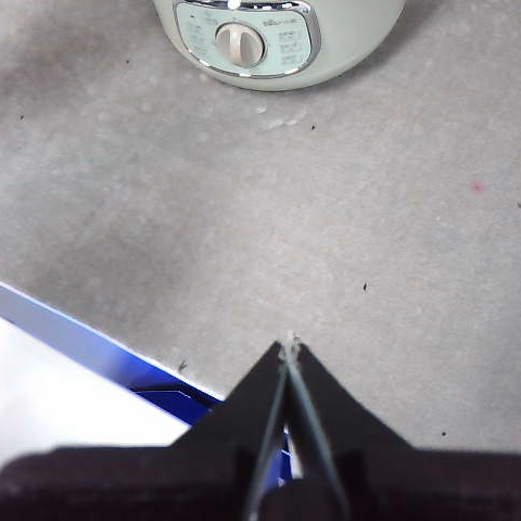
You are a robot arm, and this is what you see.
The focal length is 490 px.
width (the knob) (centimeters) ... 3.8
